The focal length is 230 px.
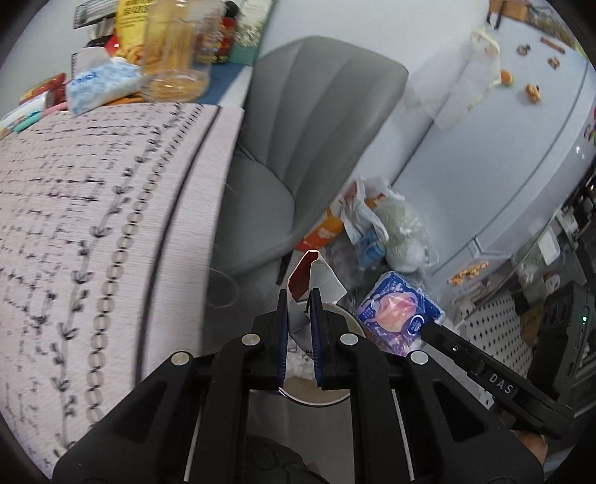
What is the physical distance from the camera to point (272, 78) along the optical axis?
1.813 ft

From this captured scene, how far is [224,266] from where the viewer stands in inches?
18.54

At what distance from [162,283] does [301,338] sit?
3.58 inches

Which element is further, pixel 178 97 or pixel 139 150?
pixel 178 97

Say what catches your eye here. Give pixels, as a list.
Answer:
- fridge (522,130)
- round beige bin (346,315)
- pink patterned cloth (93,209)

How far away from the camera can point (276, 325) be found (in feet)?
0.28

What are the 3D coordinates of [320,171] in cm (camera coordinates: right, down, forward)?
(5.3, -15.3, 50.8)

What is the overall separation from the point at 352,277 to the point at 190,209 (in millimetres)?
846

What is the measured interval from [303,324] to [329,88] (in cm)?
59.1

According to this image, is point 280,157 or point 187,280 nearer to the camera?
point 187,280

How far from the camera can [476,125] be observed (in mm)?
547

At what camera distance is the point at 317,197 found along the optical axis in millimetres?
500

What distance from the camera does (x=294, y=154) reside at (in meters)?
0.64

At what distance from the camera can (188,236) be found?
149 mm

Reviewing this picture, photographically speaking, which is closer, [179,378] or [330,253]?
[179,378]

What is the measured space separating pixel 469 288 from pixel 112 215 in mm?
1421

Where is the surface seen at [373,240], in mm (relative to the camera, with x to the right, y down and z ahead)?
(284, 8, 822)

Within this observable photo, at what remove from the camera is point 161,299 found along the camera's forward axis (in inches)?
4.61
